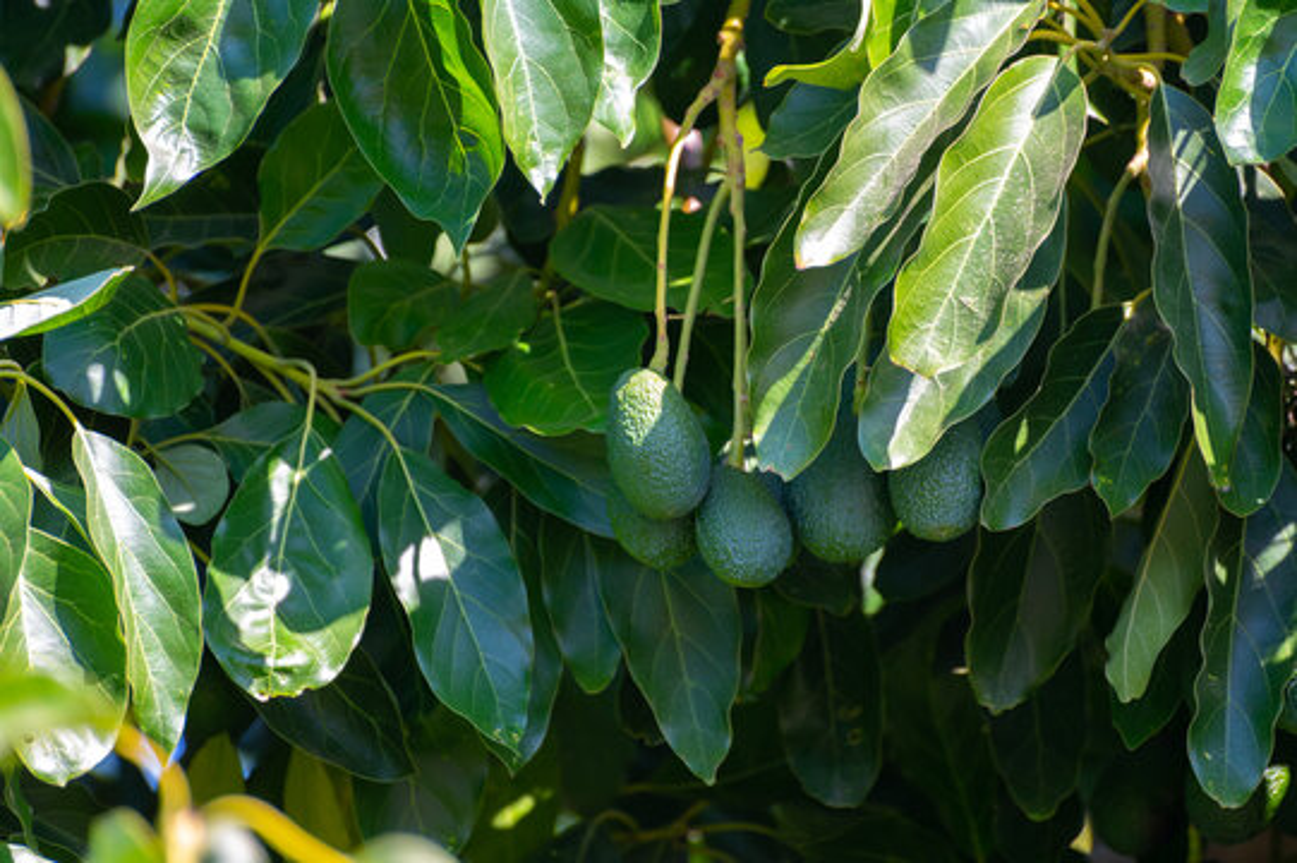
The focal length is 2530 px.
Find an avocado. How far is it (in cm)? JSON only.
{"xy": [655, 447], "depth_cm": 152.1}
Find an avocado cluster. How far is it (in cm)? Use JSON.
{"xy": [761, 504], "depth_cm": 155.3}
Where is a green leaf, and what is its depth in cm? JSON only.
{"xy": [1202, 269], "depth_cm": 153.5}
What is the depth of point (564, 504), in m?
1.758
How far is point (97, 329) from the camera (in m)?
1.681
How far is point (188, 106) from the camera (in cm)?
154.5
